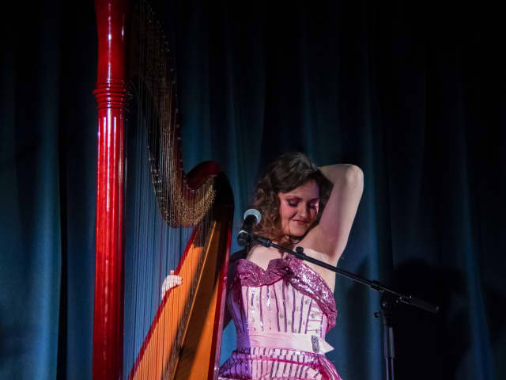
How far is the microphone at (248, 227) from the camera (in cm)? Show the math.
Edge pixels: (254, 208), (242, 246)
Actual size parallel to the image plane ≈ 10.9 cm
Apparent size = sqrt((254 - 242)^2 + (246 - 208)^2) = 40 px
Focal length ≈ 1610 px
Depth = focal length * actual size / apparent size = 1610 * 10.9 / 40 = 438.7 cm
